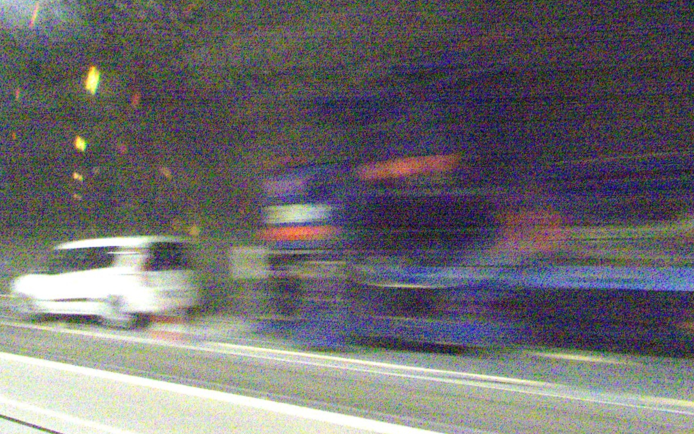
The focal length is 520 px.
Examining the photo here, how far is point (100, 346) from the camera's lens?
27.3ft

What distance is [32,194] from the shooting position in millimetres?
17120

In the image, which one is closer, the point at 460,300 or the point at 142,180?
the point at 460,300

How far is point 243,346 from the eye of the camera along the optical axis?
830 centimetres

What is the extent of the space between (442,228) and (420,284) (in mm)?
1414

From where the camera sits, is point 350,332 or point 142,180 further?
point 142,180

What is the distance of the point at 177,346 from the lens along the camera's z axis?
840 cm

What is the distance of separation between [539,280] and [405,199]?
2.63 meters

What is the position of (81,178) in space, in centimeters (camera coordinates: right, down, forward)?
(-811, -112, 1563)

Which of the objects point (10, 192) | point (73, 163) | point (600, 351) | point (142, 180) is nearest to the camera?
point (600, 351)

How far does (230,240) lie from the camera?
13334 millimetres

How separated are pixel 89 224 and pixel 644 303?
15.0 m

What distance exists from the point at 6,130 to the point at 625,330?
17127 millimetres

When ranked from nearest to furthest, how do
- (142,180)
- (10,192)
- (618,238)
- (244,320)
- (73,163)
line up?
(618,238) → (244,320) → (142,180) → (73,163) → (10,192)

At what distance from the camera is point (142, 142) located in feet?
44.9

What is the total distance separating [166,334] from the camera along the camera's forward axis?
8.74 meters

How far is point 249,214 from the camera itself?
42.5ft

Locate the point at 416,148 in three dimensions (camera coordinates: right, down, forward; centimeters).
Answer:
(111, -107, 866)

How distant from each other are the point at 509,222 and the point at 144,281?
22.8ft

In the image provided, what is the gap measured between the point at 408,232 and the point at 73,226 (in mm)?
12339

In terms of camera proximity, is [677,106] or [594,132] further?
[594,132]

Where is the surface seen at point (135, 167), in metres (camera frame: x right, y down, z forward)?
(-5.91, -1.32, 14.36)

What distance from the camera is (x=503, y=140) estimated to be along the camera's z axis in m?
9.72
